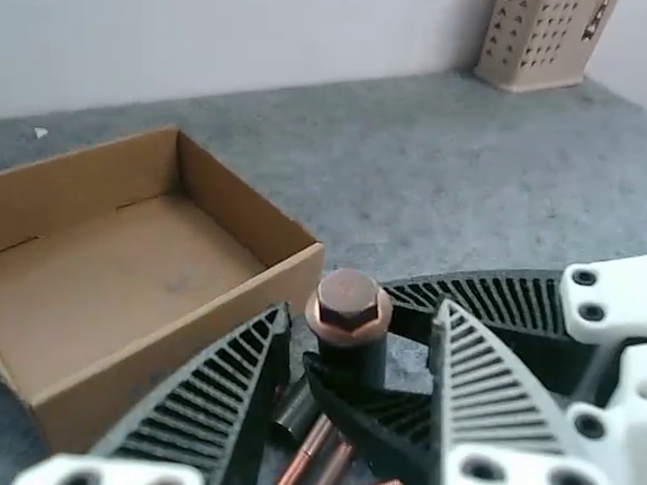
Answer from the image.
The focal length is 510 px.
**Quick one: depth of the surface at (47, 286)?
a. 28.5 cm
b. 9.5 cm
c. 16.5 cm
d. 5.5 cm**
a. 28.5 cm

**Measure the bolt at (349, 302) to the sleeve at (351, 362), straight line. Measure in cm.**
1.6 cm

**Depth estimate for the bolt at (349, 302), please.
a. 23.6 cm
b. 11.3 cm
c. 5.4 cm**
b. 11.3 cm

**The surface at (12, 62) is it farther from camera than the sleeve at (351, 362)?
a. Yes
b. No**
a. Yes

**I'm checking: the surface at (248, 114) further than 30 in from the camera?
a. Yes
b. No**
b. No

